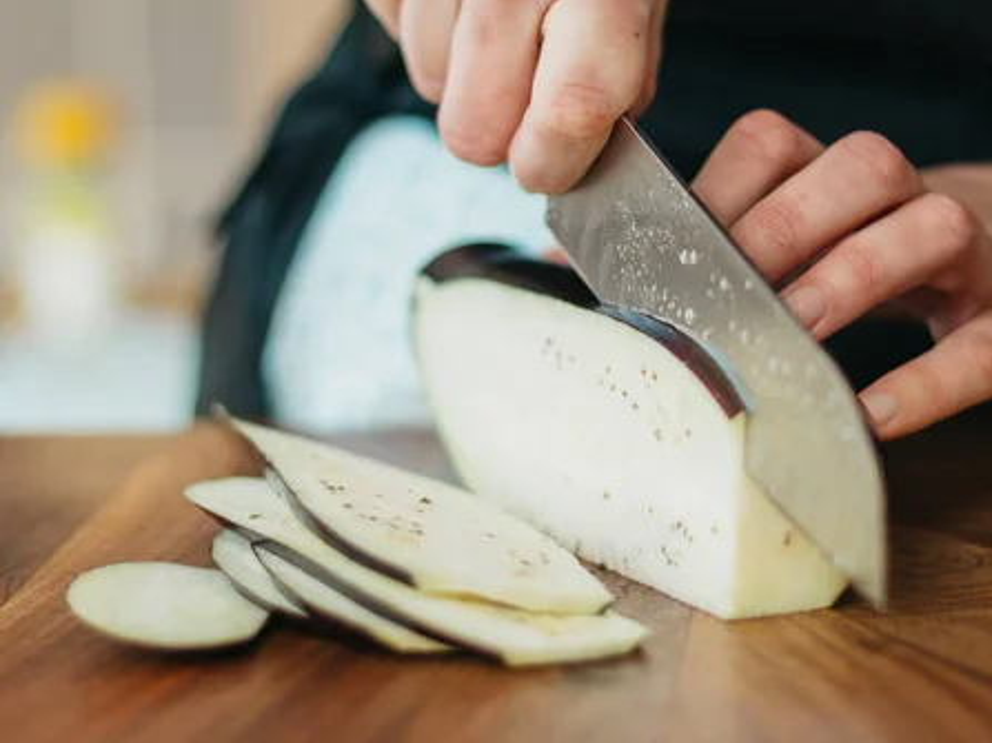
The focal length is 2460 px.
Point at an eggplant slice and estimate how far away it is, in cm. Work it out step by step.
Location: (411, 602)
Edges: (185, 491), (629, 650)
Size in the image = sqrt((629 - 185)**2 + (650 - 491)**2) = 472 px
Physical size ~ 13.5 cm
Distance from the camera = focal length * physical size / size in the image = 2460 * 13.5 / 472 = 70.4 cm
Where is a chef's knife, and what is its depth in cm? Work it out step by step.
Location: (746, 333)
Edges: (600, 156), (884, 604)
Size in the image = sqrt((884 - 600)**2 + (604 - 156)**2) = 530 px
Physical size ~ 16.0 cm
Distance from the camera = focal length * physical size / size in the image = 2460 * 16.0 / 530 = 74.3 cm
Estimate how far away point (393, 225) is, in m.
1.057
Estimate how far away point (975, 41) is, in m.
1.003
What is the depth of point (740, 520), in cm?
74.3
